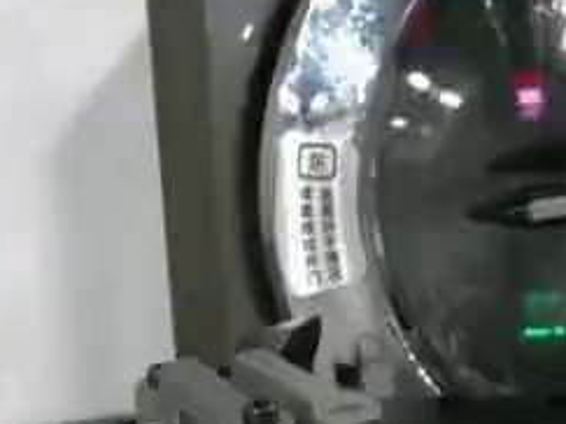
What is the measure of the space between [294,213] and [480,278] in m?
0.145

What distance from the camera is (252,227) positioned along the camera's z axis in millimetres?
553

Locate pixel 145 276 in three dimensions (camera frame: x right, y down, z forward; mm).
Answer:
(-221, 105, 1396)

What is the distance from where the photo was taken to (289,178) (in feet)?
1.781

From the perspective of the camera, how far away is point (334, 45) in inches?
20.75

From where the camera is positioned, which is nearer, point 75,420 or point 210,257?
point 210,257

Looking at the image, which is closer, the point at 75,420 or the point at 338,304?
the point at 338,304

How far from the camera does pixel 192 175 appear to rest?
22.05 inches

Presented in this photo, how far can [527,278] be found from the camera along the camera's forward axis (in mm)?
556

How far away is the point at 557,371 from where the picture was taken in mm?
561

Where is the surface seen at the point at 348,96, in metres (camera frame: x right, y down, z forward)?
(0.045, -0.079, 0.530)

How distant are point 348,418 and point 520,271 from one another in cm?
42.9

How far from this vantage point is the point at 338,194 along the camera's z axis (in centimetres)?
53.8

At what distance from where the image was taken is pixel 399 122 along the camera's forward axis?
54.4 centimetres

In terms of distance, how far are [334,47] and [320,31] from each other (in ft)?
0.047

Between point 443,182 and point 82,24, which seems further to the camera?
point 82,24

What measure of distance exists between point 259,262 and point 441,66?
0.188m

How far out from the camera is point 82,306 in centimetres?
139.9

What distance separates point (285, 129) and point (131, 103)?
0.889 meters

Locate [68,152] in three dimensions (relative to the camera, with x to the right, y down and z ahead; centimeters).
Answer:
(-34.4, -10.2, 138.3)

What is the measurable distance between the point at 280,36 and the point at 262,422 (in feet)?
1.321
